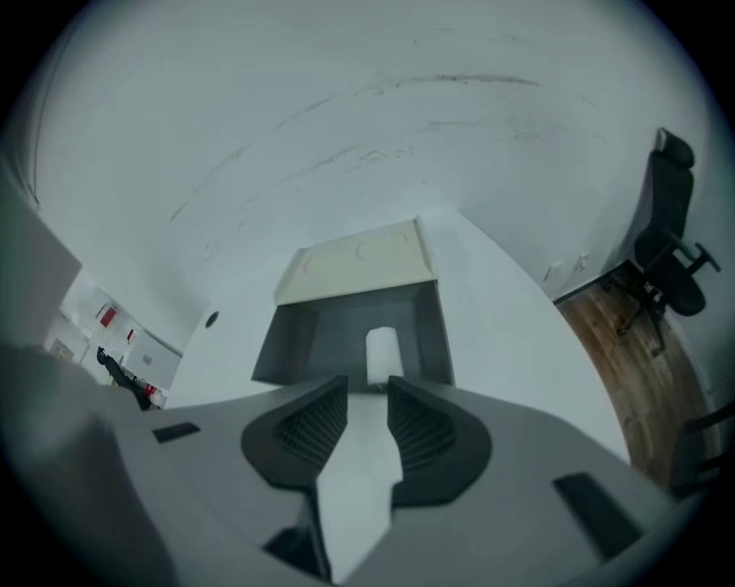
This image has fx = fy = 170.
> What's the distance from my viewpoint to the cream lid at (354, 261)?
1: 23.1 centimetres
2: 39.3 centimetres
1
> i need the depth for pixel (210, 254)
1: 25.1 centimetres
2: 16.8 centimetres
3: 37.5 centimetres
3
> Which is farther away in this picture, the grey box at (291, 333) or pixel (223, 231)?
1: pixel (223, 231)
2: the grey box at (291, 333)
1
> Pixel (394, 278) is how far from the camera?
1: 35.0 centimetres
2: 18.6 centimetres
2
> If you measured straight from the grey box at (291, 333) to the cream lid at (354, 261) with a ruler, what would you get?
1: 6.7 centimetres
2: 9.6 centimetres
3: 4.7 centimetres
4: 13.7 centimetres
4
